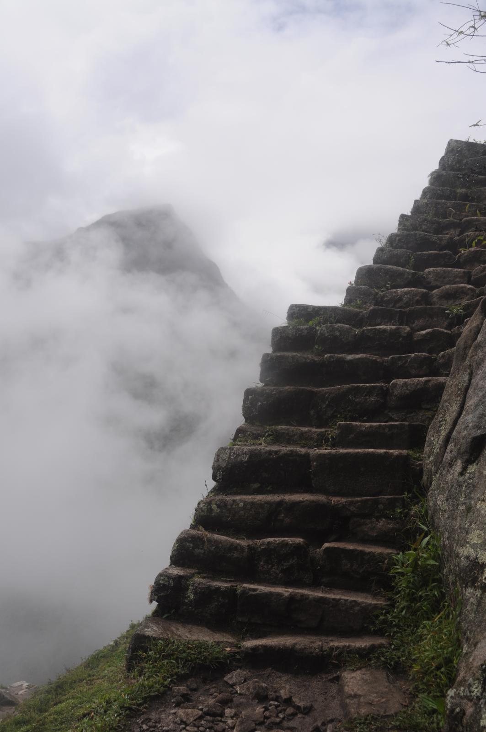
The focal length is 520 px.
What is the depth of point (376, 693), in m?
2.566
